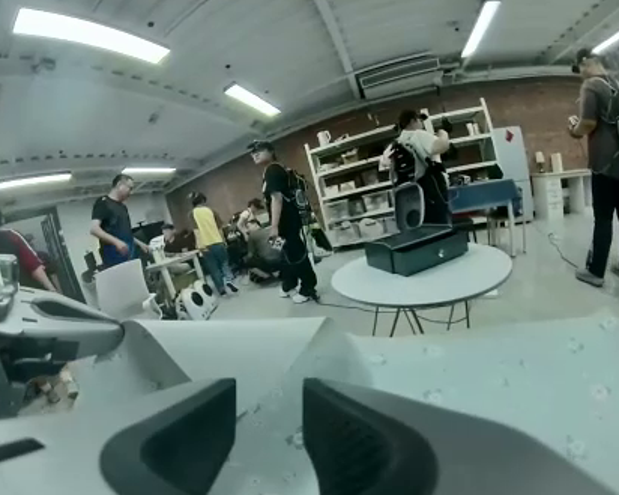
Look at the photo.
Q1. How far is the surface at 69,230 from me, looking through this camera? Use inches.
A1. Approx. 127.4 in.

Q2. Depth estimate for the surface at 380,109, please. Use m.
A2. Approx. 3.866 m.

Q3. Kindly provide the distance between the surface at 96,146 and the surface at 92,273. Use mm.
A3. Approx. 2567 mm.

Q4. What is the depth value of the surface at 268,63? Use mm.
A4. Approx. 2517 mm.

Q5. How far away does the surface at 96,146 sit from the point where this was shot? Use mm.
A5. Approx. 2552 mm.

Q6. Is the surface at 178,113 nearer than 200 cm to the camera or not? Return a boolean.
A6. False

